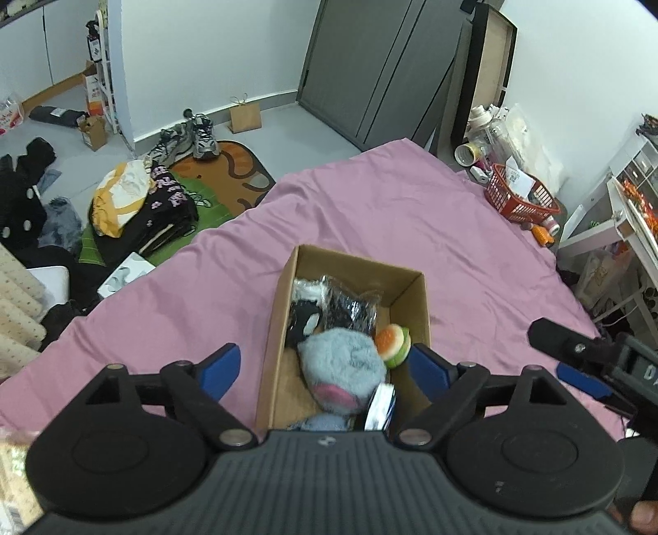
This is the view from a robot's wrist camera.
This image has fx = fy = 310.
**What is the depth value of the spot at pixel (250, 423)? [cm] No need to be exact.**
30

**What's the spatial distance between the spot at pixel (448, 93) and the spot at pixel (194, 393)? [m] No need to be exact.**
0.80

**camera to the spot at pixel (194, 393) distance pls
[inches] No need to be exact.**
3

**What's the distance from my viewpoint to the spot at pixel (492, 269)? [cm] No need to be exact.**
51

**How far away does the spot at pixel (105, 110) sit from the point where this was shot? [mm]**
1061

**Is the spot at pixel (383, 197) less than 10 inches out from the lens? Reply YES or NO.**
NO

